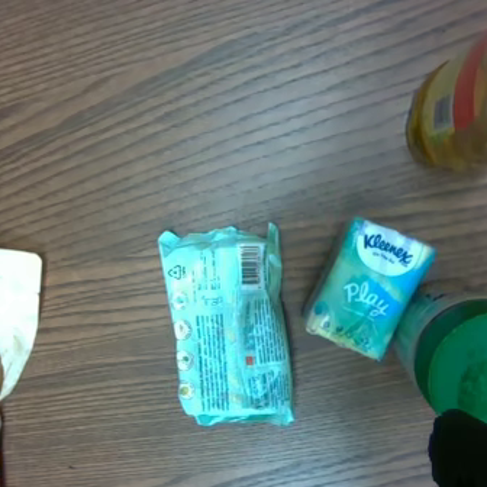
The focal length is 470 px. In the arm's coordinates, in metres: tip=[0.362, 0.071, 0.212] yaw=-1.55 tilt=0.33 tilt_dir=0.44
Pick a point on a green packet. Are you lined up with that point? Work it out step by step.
Green packet: at (222, 263)
Where the gripper would land: (254, 276)
Gap right in the picture ≈ -0.020 m
Gap up in the picture ≈ 0.007 m
Picture right, in the arm's axes = (cos(yaw), sin(yaw)) = (cos(-1.55), sin(-1.55)) = (0.021, -1.000)
Picture up, in the arm's axes = (-sin(yaw), cos(yaw)) = (1.000, 0.021)
Move = gap right * picture right + gap up * picture up = -0.020 * (0.021, -1.000) + 0.007 * (1.000, 0.021) = (0.007, 0.020) m
Target = tip + move = (0.362, 0.071) + (0.007, 0.020) = (0.369, 0.091) m
Distance to move = sqrt(0.007^2 + 0.020^2) = 0.021 m
Lined up (within 0.02 m)? 0.021 >= 0.02, so no
